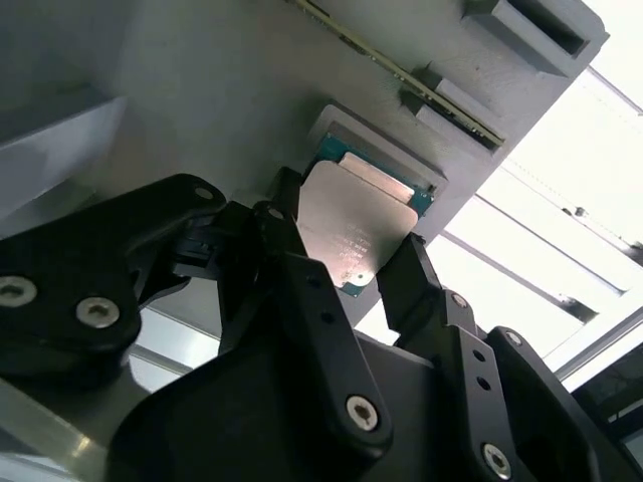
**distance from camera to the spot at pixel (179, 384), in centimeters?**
approximately 6.3 centimeters

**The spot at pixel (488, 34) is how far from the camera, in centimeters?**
approximately 13.9 centimeters

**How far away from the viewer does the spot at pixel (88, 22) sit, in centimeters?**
approximately 14.1 centimeters

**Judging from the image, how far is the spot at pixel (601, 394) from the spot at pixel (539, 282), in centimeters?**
approximately 155.2 centimeters

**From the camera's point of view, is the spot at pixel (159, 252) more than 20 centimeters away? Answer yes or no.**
no

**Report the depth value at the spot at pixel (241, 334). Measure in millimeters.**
approximately 94 millimeters

